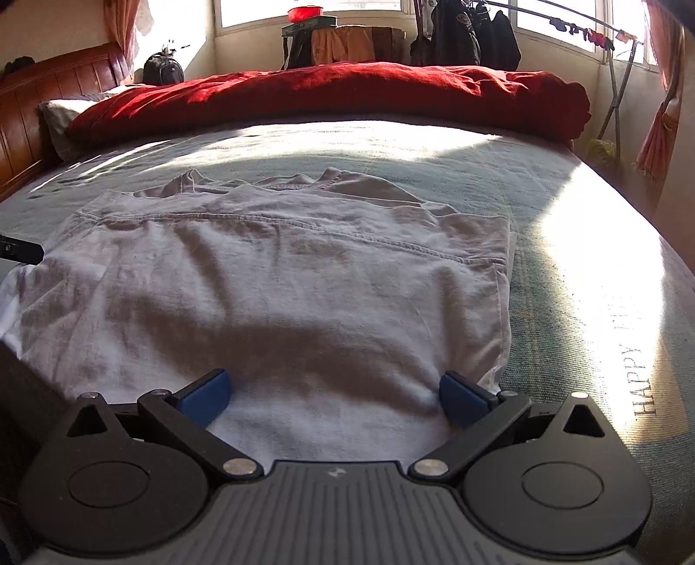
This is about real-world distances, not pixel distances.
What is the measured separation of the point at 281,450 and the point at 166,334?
0.098m

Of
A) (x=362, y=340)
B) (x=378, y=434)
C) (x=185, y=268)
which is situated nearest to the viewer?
(x=378, y=434)

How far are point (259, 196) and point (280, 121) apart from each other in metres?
0.502

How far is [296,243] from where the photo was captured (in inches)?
8.87

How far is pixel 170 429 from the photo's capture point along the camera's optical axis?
6.7cm

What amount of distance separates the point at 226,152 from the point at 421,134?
1.101ft

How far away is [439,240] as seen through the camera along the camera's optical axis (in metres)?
0.231

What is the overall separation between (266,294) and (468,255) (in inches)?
5.50

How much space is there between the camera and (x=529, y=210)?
282 mm

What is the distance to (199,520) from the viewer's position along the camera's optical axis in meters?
0.041

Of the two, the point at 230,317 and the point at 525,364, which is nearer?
the point at 525,364

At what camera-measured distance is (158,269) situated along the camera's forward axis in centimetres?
21.3

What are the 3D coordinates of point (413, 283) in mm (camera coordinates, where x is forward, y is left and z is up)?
(195, -48, 10)

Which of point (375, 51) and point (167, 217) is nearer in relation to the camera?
point (167, 217)

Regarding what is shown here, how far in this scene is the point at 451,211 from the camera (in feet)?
0.858

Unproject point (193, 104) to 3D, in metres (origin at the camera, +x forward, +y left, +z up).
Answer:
(0.727, 0.400, 0.546)

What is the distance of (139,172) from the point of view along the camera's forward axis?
471mm

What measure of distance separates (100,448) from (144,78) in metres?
2.272

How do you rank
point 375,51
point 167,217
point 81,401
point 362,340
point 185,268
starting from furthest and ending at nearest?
point 375,51, point 167,217, point 185,268, point 362,340, point 81,401

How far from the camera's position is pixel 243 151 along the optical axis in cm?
46.6

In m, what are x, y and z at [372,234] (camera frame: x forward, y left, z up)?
(0.232, -0.027, 0.047)

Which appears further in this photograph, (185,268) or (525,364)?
(185,268)

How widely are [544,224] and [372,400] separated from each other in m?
0.248
